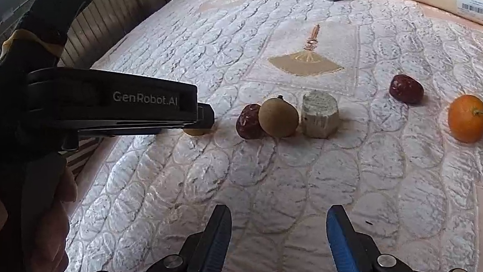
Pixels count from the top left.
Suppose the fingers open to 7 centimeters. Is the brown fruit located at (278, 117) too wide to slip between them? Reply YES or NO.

NO

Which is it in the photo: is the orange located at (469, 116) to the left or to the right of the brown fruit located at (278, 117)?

right

